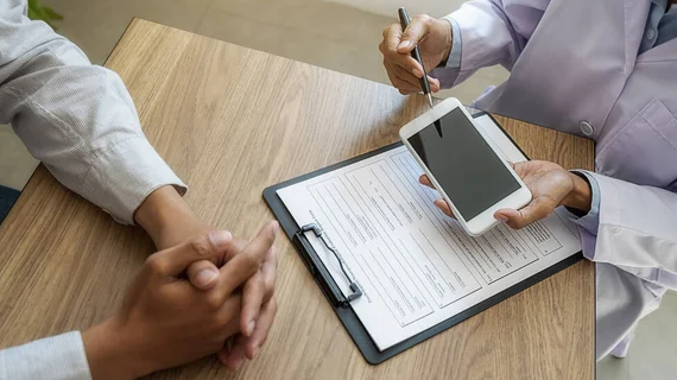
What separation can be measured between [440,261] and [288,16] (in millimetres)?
1406

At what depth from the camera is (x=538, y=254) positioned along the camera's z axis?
73 cm

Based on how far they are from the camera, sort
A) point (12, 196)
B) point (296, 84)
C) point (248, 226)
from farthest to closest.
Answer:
point (12, 196) > point (296, 84) > point (248, 226)

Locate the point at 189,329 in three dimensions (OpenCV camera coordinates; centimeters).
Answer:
(-14, 14, 58)

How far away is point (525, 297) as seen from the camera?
694mm

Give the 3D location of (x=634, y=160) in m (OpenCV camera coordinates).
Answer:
(0.44, -0.04, 0.88)

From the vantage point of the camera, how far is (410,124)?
782 millimetres

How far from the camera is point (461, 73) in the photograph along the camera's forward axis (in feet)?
3.29

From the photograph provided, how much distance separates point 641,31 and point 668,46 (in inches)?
1.8

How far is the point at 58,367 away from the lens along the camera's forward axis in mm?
568

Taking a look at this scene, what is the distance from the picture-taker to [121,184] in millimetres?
668

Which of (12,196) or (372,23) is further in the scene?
(372,23)

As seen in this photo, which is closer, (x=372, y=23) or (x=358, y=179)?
(x=358, y=179)

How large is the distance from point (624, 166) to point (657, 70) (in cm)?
15

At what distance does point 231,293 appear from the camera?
604 millimetres

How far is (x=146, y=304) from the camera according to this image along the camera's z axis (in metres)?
0.58

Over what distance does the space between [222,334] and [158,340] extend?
0.06 m

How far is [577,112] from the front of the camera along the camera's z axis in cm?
94

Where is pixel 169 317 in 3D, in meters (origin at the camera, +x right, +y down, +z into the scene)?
(-0.16, 0.12, 0.58)

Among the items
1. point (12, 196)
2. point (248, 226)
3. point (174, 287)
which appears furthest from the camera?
point (12, 196)

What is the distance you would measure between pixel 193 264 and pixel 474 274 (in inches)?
12.8

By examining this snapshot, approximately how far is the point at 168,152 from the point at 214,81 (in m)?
0.13

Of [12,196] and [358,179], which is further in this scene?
[12,196]
